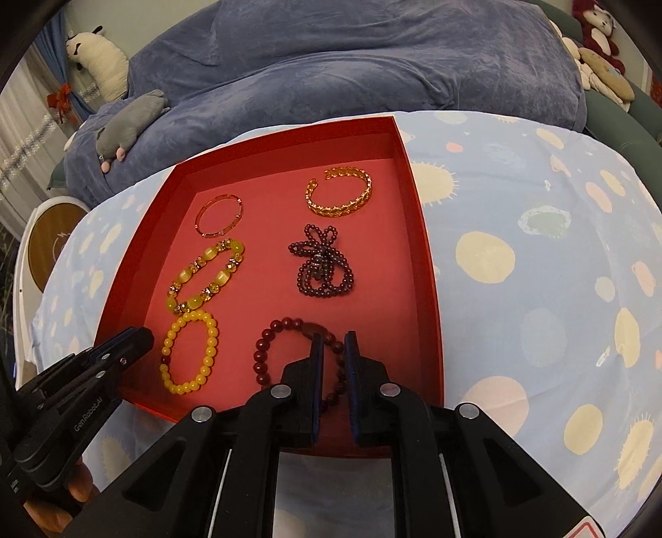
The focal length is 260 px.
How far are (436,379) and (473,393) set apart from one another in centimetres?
5.1

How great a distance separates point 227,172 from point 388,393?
266 mm

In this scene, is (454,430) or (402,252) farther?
(402,252)

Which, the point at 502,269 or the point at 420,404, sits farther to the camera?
the point at 502,269

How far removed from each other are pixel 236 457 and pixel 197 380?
125 mm

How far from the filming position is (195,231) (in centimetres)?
23.5

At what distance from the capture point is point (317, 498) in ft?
0.35

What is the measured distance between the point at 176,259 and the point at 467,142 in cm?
33.6

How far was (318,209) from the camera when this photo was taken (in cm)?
20.1

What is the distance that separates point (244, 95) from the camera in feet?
2.06

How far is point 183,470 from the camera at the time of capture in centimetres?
4.1

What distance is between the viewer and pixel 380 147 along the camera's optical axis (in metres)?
0.22

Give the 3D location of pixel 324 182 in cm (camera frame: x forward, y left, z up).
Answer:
(22.8, 0.8, 9.0)

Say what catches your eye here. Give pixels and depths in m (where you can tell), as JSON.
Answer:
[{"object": "dark red bead bracelet", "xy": [261, 356]}, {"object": "red tray", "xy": [426, 269], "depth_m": 0.117}, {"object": "yellow bead bracelet", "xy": [212, 344]}]

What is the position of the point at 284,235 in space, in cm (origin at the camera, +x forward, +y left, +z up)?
(20.5, 3.9, 3.5)

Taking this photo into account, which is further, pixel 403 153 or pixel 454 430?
pixel 403 153

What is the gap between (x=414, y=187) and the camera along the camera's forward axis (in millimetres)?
137

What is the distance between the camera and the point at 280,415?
70 mm
